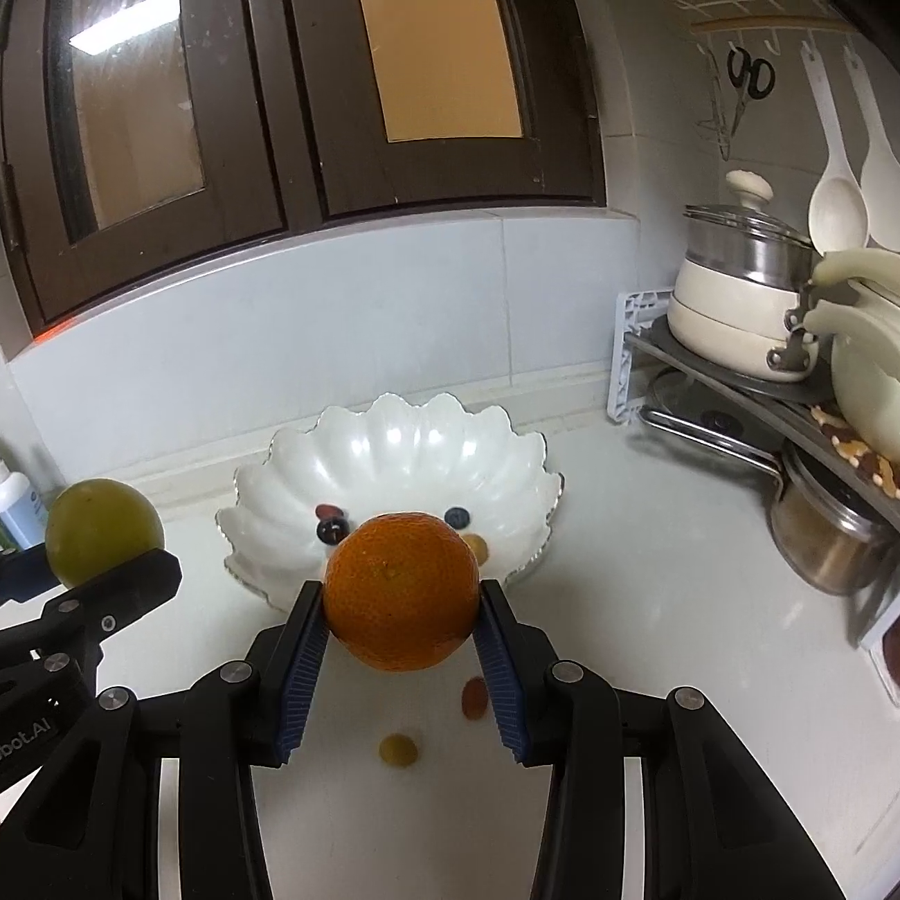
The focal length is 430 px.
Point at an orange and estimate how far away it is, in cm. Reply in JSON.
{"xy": [403, 576], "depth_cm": 10.3}
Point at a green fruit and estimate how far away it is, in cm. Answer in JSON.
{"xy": [103, 523], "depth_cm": 11.7}
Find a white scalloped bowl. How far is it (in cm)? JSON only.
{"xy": [434, 457], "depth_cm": 44.2}
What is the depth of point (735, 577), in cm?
28.1
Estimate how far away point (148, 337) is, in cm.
37.6
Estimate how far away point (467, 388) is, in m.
0.487
